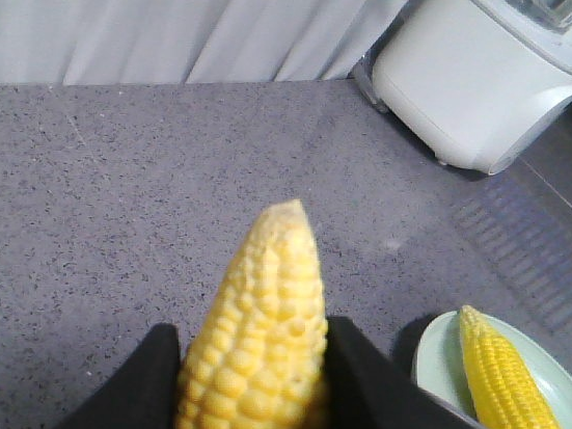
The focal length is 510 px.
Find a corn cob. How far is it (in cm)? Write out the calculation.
Pixel: (513, 408)
Endpoints: (479, 418), (536, 386)
Size in pixels = √((536 - 479)² + (418 - 386)²) = 65 px
Real size ≈ 4.5 cm
Depth = focal length × real size / size in pixels = 510 × 4.5 / 65 = 35.3 cm
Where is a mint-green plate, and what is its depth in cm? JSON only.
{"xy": [439, 373], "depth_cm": 38.6}
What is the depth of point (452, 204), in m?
0.600
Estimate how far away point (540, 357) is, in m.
0.440
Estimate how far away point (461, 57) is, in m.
0.574
